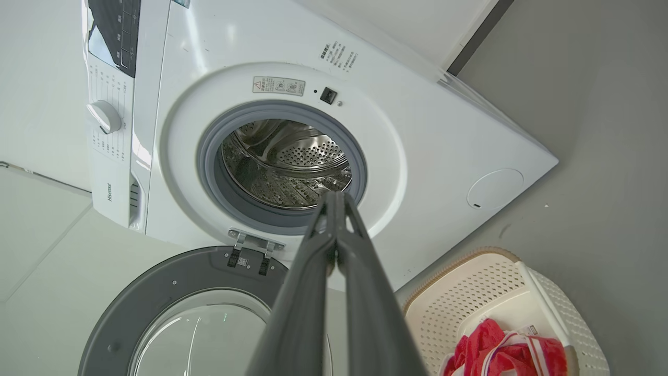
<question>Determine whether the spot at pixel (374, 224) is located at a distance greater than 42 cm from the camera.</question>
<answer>yes</answer>
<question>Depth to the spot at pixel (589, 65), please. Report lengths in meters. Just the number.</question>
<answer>0.52</answer>
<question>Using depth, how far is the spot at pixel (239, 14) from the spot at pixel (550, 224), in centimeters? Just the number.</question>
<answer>65</answer>
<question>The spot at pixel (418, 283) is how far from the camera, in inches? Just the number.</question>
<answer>29</answer>
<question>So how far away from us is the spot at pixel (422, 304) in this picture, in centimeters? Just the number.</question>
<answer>56</answer>
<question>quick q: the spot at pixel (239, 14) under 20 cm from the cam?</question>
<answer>no</answer>
